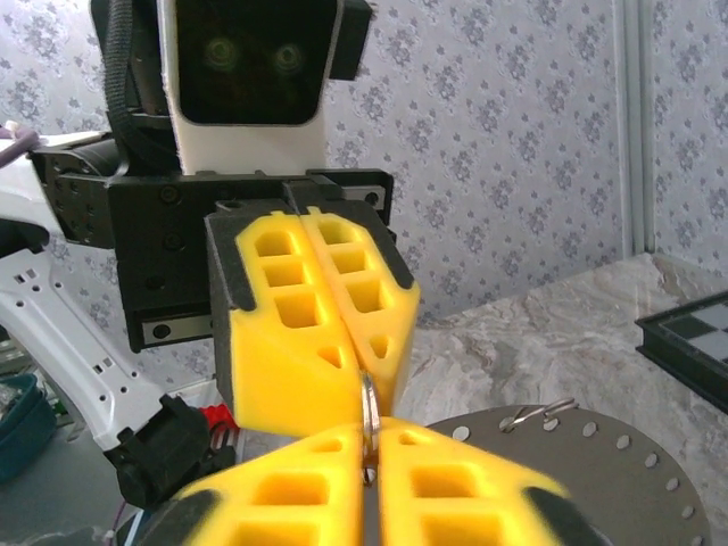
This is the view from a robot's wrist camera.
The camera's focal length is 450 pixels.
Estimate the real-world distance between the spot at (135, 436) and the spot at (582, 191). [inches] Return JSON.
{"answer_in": 29.8}
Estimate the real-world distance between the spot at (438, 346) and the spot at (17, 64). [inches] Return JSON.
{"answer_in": 27.4}
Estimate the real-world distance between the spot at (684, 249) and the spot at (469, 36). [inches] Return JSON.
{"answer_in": 19.4}
